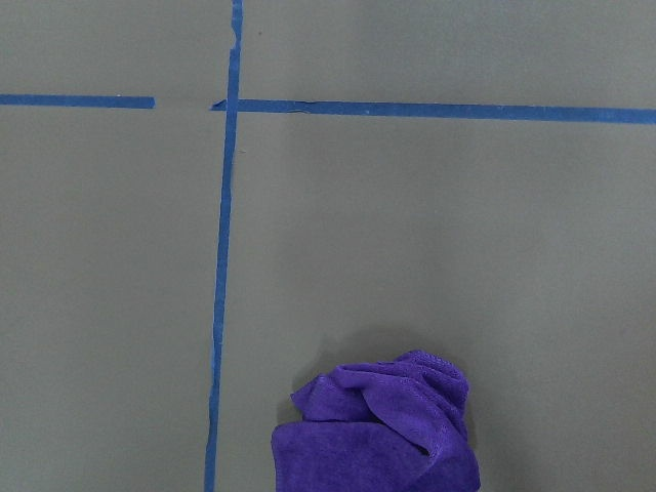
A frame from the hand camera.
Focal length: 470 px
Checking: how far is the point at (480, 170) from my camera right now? 13.7 in.
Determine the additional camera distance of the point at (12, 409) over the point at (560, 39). 5.0 in.
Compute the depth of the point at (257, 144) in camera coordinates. 15.2 in.
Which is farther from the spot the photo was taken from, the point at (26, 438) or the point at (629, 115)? The point at (26, 438).
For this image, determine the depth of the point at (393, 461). 13.3 in.
